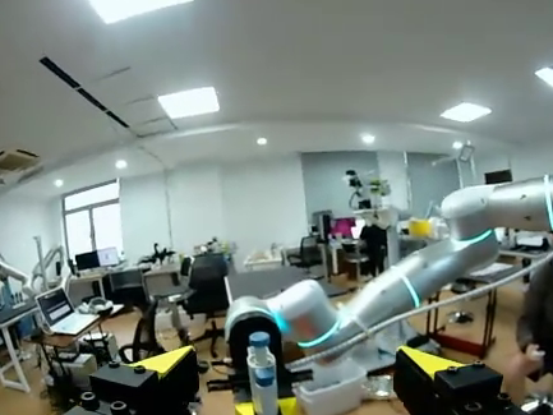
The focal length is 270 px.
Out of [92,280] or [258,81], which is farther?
[92,280]

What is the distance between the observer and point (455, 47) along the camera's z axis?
1701 millimetres

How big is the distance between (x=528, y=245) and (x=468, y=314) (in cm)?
108.8

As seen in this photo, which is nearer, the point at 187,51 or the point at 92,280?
the point at 187,51

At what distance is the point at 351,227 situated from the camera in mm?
5177

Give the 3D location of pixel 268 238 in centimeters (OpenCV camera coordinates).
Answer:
(-14.2, 57.1, 504.0)

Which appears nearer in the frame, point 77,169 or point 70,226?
point 77,169

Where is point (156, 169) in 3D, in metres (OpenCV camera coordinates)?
(-2.291, -0.797, 4.827)

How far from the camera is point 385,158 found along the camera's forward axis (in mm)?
5565

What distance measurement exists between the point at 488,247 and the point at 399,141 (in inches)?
195.33

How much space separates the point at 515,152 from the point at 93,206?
9.453 meters

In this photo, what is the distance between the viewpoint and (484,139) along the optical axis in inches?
163.36

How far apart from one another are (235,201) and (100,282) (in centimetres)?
301.9

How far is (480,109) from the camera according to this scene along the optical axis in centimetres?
288.6

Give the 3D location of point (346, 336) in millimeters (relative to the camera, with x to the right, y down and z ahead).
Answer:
(130, 237, 449)

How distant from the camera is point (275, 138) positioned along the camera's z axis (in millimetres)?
4233

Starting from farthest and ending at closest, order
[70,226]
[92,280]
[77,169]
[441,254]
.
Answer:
[70,226] → [92,280] → [77,169] → [441,254]

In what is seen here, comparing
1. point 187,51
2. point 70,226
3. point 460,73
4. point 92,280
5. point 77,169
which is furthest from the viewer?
point 70,226

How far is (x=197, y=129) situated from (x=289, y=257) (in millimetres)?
2546

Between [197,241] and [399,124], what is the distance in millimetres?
3999

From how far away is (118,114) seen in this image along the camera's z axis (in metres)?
2.520

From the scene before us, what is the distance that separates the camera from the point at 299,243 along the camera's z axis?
16.776 feet

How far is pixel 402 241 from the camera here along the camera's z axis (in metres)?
4.600
